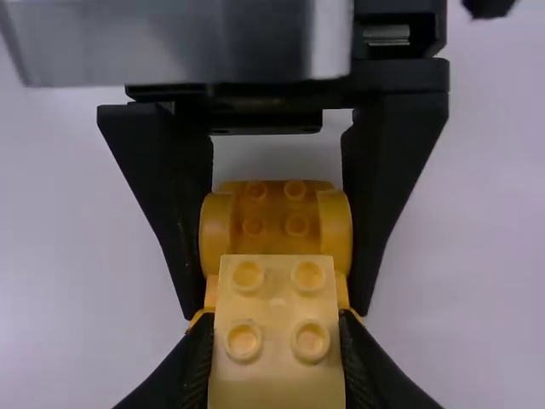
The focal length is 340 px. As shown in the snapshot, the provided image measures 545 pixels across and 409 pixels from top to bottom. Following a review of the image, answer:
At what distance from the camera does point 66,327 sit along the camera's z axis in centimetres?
13.4

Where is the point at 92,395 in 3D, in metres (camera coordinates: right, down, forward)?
(-0.066, 0.069, 0.121)

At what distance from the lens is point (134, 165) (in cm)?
10.2

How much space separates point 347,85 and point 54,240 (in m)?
0.148

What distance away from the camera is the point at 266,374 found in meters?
0.080

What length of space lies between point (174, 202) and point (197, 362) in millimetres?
54

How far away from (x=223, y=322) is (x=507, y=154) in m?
0.175

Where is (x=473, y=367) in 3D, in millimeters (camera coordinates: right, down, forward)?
(74, 59, 123)

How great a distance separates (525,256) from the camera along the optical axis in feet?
0.477

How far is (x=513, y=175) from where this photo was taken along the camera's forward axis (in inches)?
6.65

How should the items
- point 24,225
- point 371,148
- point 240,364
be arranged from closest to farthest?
point 240,364 < point 371,148 < point 24,225

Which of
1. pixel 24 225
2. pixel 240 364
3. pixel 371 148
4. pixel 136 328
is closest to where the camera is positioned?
pixel 240 364

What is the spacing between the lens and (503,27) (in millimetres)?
240

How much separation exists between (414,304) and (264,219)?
0.232ft

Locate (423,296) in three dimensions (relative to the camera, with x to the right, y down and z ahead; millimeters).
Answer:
(62, 36, 137)

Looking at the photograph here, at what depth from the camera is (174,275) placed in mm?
119

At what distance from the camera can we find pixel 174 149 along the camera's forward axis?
105 mm

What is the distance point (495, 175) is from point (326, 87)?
0.411 ft

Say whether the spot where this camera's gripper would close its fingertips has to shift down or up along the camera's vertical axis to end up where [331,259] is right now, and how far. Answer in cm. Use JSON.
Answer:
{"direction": "up", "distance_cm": 2.0}

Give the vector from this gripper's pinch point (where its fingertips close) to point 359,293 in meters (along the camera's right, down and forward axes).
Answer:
(0.031, -0.003, 0.029)

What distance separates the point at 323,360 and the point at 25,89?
24.6 cm

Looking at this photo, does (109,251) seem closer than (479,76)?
Yes

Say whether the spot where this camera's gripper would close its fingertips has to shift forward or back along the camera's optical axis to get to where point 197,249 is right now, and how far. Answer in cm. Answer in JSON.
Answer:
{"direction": "forward", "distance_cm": 2.7}

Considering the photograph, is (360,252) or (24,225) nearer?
(360,252)

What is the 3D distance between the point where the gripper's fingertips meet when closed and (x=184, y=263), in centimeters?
4.2

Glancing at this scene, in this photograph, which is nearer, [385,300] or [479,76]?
[385,300]

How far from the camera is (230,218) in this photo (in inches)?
4.78
